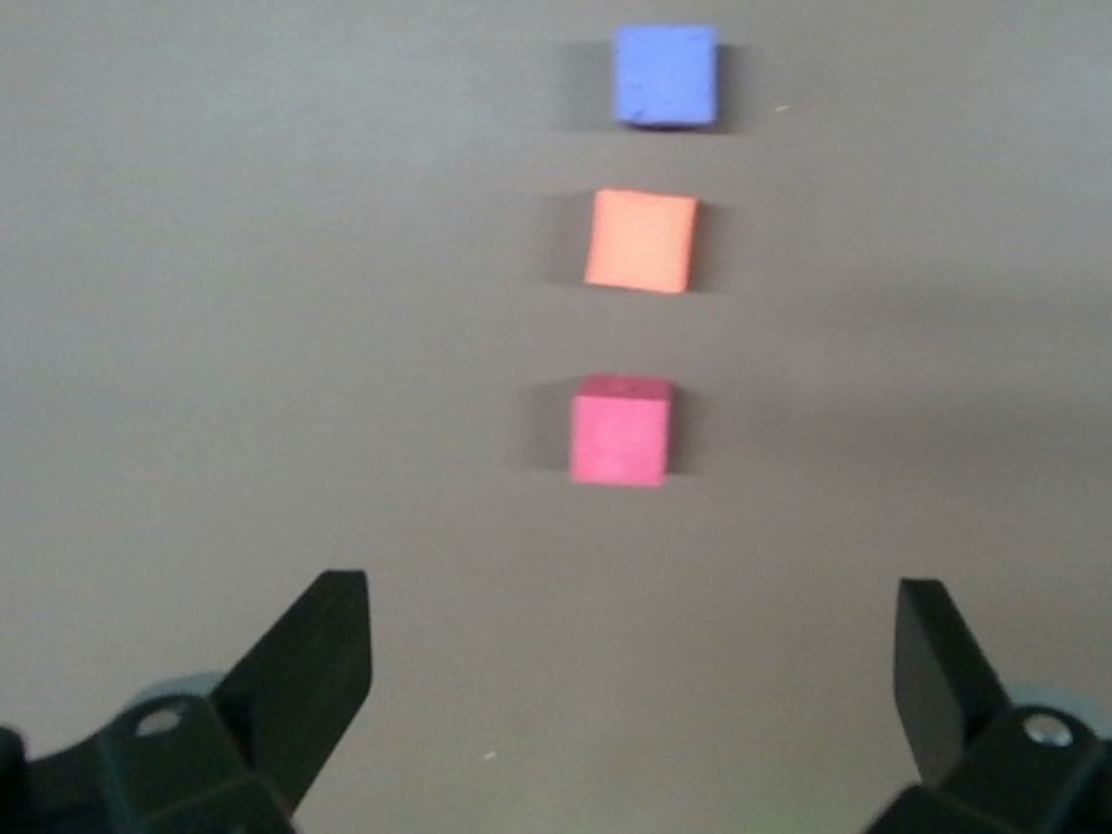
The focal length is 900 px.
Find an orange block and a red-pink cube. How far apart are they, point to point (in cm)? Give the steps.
Orange block: at (641, 229), depth ~ 57.7 cm
Red-pink cube: at (620, 413), depth ~ 58.6 cm
Offset across the image ~ 12.1 cm
Depth offset = 58.6 - 57.7 = 0.9 cm
Straight-line distance = sqrt(offset across the image**2 + depth offset**2) = sqrt(12.1**2 + 0.9**2) = 12.1 cm
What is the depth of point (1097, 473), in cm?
64.7
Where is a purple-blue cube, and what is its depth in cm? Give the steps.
Position in the image: (661, 61)
Opposite edges: (615, 76), (714, 76)
Apparent size = 714 - 615 = 99 px
Actual size ~ 6.2 cm
Distance from the camera = focal length * actual size / apparent size = 900 * 6.2 / 99 = 56.4 cm
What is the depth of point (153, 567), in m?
0.661
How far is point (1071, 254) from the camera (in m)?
0.628
